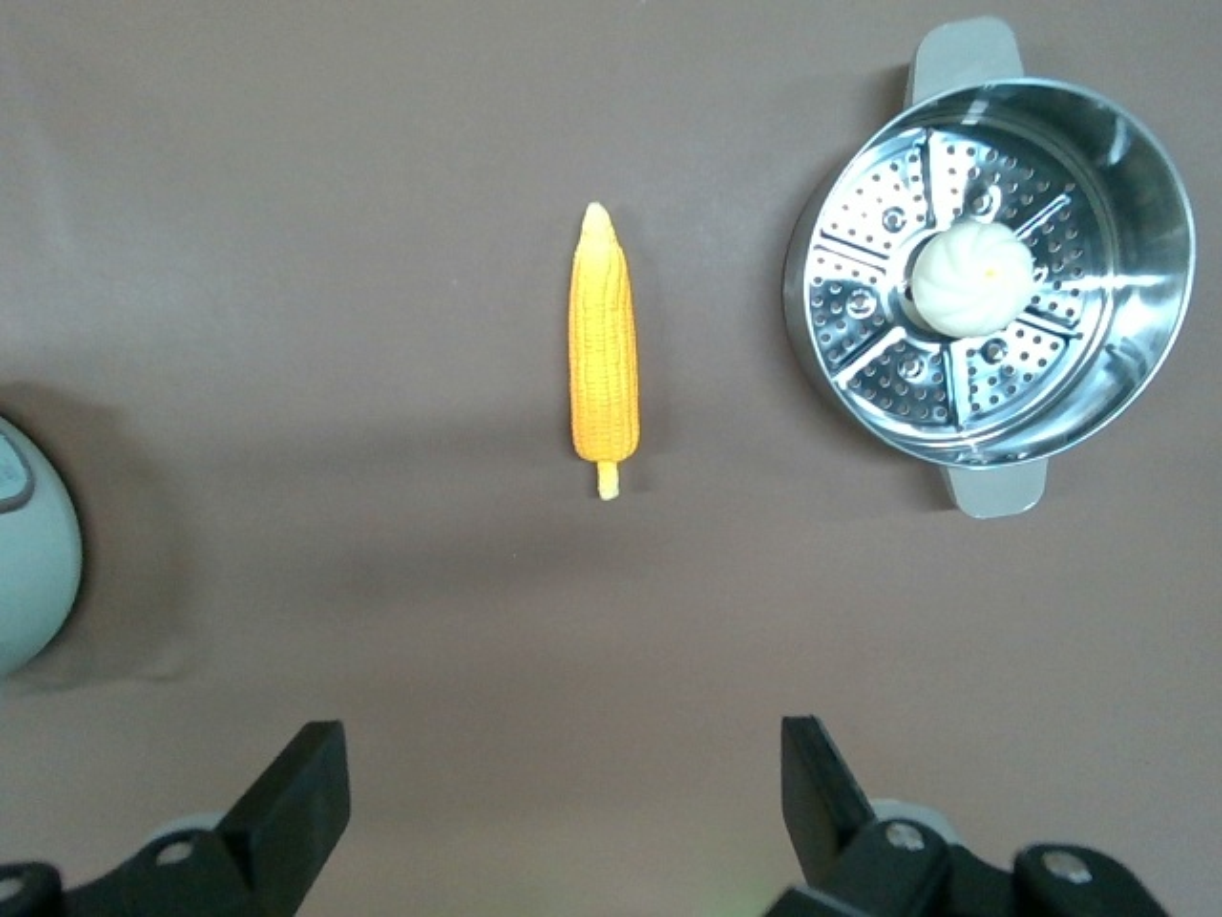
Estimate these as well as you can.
From the look of it, the corn is 505 mm from the camera.
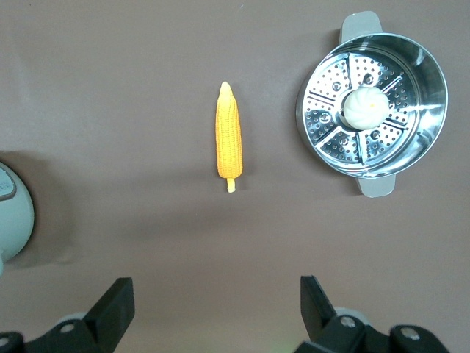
From the look of it, the corn is 521 mm from the camera.
